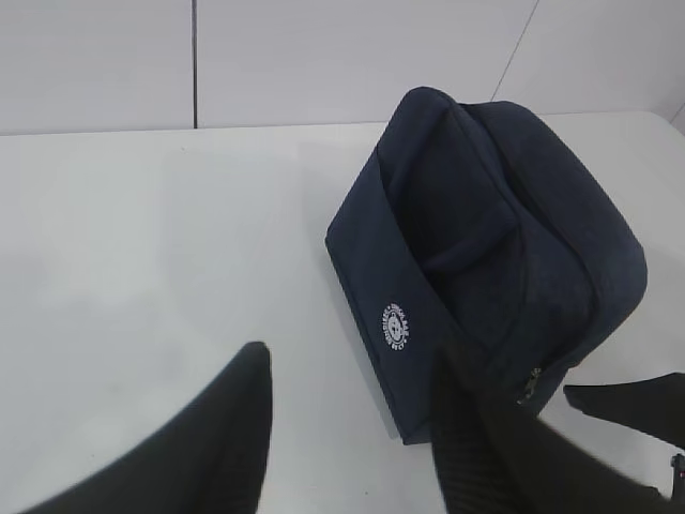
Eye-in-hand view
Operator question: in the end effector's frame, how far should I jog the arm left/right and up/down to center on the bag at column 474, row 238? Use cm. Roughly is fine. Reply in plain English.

The sideways and vertical offset from the gripper's axis to the bag at column 474, row 238 is 8 cm right and 4 cm down.

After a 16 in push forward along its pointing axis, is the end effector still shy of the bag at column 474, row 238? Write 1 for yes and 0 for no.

0

